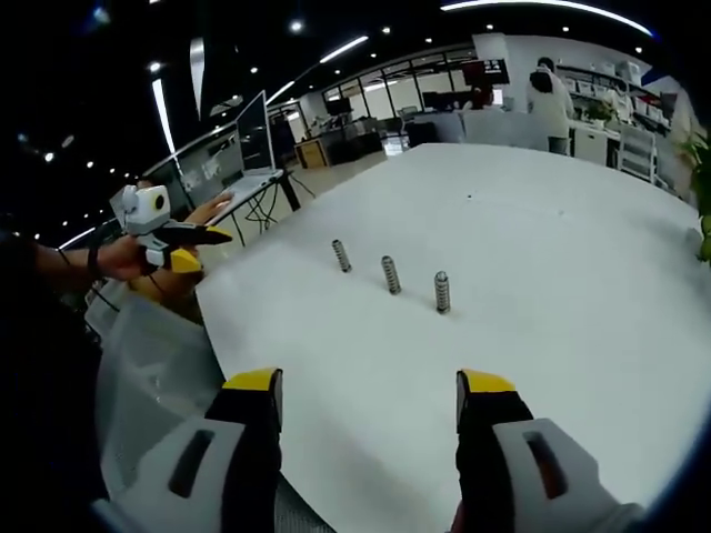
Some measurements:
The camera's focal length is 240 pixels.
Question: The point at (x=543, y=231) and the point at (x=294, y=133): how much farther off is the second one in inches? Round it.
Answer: 188 in

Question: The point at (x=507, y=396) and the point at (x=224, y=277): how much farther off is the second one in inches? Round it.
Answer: 18 in

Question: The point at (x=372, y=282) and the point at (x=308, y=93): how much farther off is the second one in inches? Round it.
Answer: 171 in

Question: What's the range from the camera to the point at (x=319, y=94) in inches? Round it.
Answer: 189 in

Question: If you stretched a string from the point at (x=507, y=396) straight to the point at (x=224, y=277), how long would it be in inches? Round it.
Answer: 24 in

